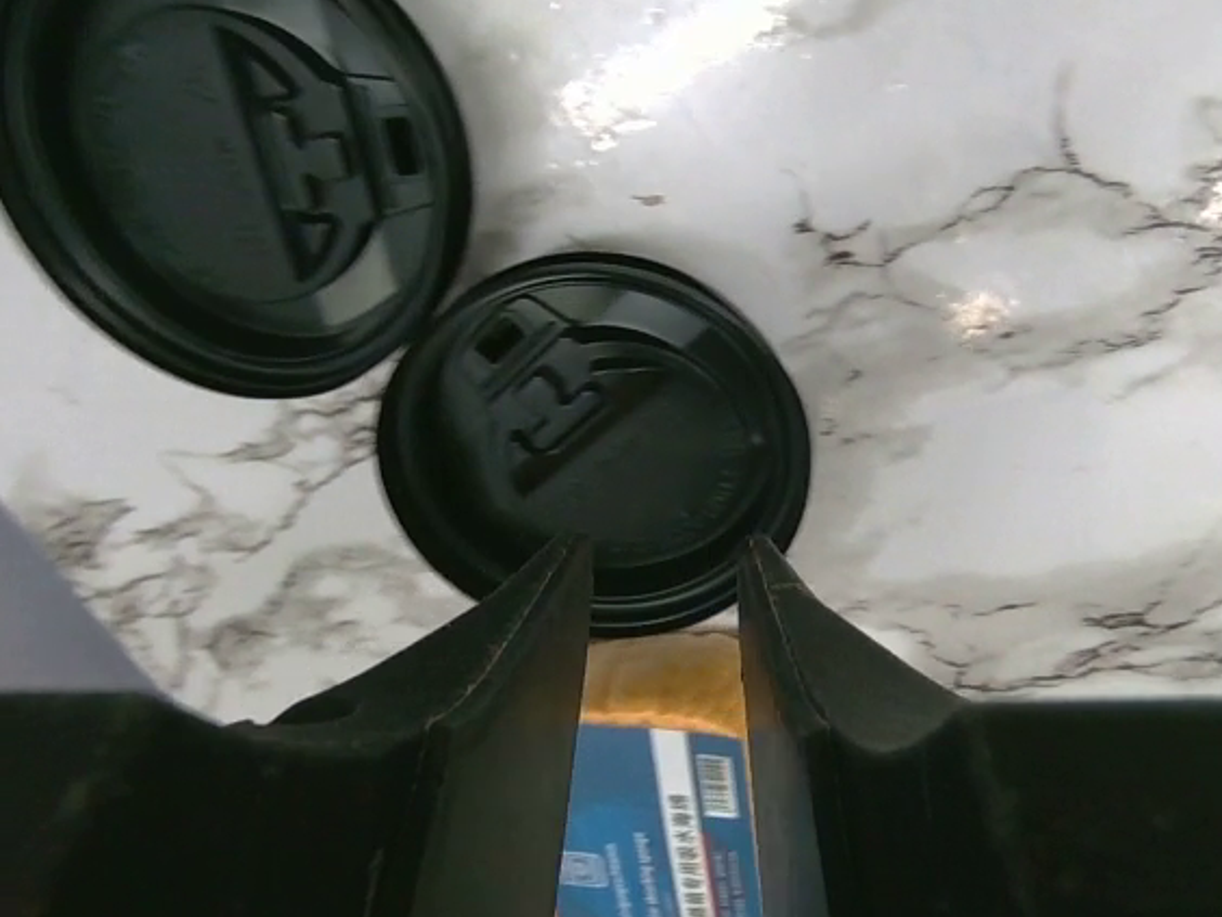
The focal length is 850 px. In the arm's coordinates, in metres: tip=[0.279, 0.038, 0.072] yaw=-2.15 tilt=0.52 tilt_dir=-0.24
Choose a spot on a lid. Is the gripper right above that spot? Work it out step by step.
Lid: pixel (594, 399)
Going straight down, the gripper lands at: (710, 448)
Error right in the picture ~ -0.025 m
Error up in the picture ~ 0.011 m
Picture right, in the arm's axes = (cos(yaw), sin(yaw)) = (cos(-2.15), sin(-2.15)) = (-0.547, -0.837)
Picture up, in the arm's axes = (-sin(yaw), cos(yaw)) = (0.837, -0.547)
Move = error right * picture right + error up * picture up = -0.025 * (-0.547, -0.837) + 0.011 * (0.837, -0.547) = (0.023, 0.015) m
Goal = tip + move = (0.279, 0.038) + (0.023, 0.015) = (0.302, 0.053) m
Distance to move = sqrt(0.023**2 + 0.015**2) = 0.027 m
Lined up (within 0.02 m)? 0.027 >= 0.02, so no
